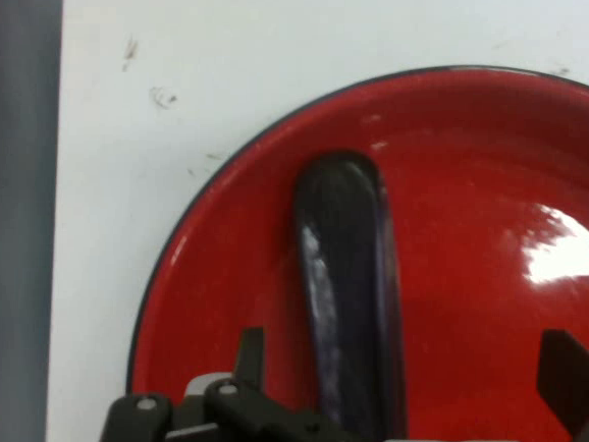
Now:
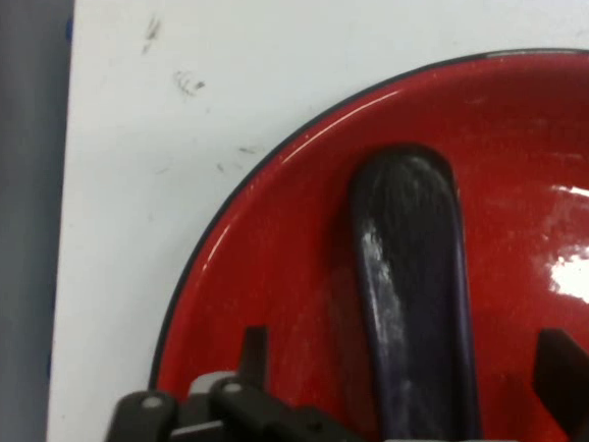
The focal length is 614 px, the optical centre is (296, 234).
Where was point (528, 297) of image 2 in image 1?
[447, 279]
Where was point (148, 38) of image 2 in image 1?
[127, 57]
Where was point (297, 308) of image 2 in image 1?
[254, 292]
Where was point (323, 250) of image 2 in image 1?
[277, 242]
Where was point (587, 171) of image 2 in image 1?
[498, 170]
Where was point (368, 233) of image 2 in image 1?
[307, 227]
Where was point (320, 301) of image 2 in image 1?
[274, 286]
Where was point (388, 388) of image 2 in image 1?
[321, 355]
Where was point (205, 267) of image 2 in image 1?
[174, 259]
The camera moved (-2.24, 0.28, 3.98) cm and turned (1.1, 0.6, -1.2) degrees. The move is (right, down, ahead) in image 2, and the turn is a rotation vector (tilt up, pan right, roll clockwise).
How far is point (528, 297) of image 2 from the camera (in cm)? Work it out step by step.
In image 1: (447, 279)
Lens distortion: small
With the camera's turn undone = (447, 279) rotated by (-1.1, -0.6, 1.2) degrees = (439, 294)
Shift in x = 439 − 528 = -89 px
Pixels from centre = 439 − 296 = 143 px
Depth = (focal length × move right − pixels from centre × move ahead) / shift = (614 × (-2.24) − 143 × 3.98) / (-89) = (-1375.36 − 569.14) / (-89) = -1944.5 / (-89) = 21.8 cm
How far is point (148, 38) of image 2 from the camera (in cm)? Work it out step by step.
In image 1: (127, 57)
Lens distortion: small
With the camera's turn undone = (127, 57) rotated by (-1.1, -0.6, 1.2) degrees = (125, 66)
Shift in y = 66 − 38 = 28 px
Pixels from centre = 66 − 234 = -168 px
Depth = (focal length × move down − pixels from centre × move ahead) / shift = (614 × 0.28 − (-168) × 3.98) / 28 = (171.92 − (-668.64)) / 28 = 840.56 / 28 = 30.0 cm
